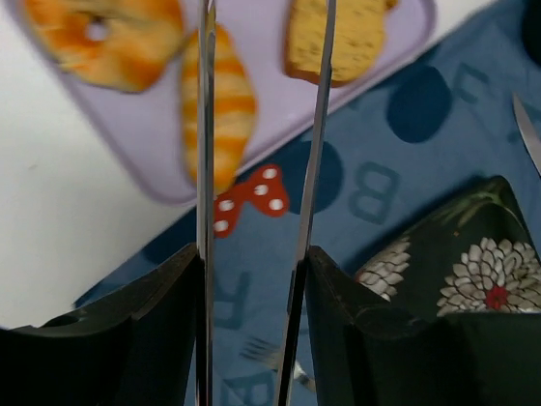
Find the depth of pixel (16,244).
0.307 metres.
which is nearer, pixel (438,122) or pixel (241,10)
Pixel (241,10).
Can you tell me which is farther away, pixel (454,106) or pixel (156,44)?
Pixel (454,106).
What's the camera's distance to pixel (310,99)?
0.338 metres.
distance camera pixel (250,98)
0.298 metres.
